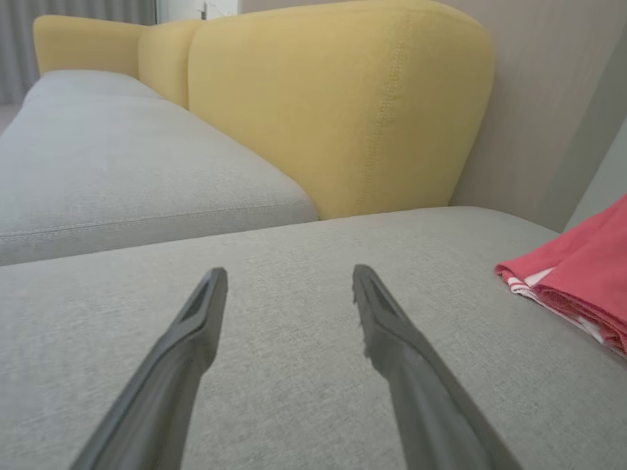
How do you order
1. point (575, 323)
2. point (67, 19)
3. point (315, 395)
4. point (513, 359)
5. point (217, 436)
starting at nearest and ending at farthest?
point (217, 436), point (315, 395), point (513, 359), point (575, 323), point (67, 19)

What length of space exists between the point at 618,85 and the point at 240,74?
2.787ft

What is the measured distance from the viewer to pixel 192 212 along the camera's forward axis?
1.525 feet

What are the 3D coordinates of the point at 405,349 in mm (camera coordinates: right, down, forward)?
(22, 27, 75)

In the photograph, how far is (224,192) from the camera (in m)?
0.515

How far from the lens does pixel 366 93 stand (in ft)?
1.806

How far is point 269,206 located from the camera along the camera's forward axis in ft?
1.774

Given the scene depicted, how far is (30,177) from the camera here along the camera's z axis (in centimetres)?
42.9

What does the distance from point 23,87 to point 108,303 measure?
11.685ft

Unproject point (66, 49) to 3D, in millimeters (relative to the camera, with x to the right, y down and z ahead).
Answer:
(-1633, -1238, 1978)

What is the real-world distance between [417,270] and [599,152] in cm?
67.5

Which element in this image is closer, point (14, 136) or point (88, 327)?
point (88, 327)

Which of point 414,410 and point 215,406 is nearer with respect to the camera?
point 414,410

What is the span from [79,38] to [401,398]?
2.814 metres

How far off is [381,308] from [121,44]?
108.94 inches

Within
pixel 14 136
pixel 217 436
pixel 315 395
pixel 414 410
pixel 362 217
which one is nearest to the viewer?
pixel 414 410

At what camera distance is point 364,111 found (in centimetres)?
55.8

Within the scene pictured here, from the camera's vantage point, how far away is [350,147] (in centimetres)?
59.3

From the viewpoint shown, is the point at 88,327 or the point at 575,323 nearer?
the point at 88,327

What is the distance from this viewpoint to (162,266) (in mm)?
268

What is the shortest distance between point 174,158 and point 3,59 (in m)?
3.225

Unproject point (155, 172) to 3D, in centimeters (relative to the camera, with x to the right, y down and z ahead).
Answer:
(-26.0, -10.3, 50.7)

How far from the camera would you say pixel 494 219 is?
1.784 ft
